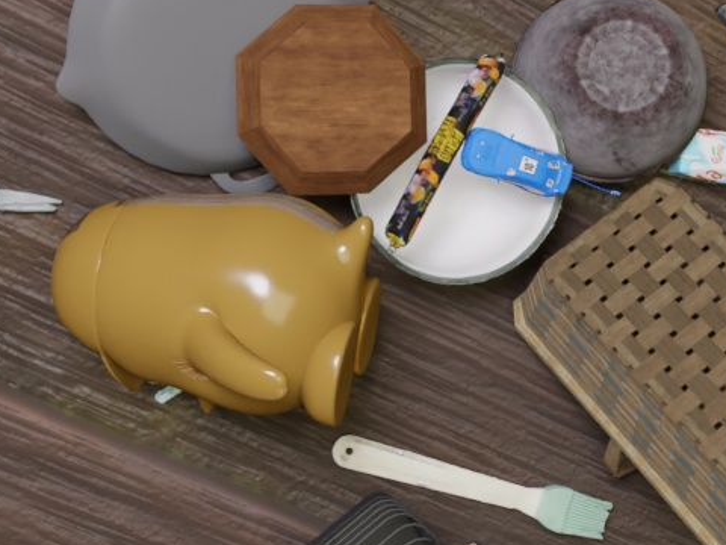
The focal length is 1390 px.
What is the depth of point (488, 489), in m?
1.000
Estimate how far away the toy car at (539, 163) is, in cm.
91.3
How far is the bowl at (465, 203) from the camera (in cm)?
96.5
